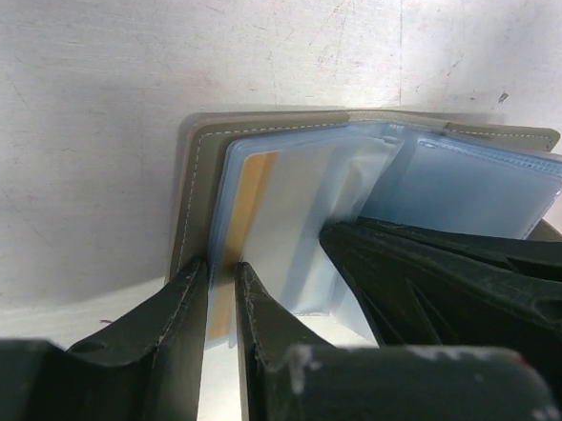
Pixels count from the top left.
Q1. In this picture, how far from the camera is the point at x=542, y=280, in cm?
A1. Looks like 12.5 cm.

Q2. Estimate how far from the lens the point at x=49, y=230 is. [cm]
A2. It's 11.2 cm away.

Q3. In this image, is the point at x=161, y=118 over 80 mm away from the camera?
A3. Yes.

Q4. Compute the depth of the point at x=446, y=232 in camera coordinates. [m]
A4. The depth is 0.155 m.

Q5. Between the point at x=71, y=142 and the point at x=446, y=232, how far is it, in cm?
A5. roughly 12.7 cm

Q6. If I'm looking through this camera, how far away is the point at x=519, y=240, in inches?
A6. 5.7 in from the camera.

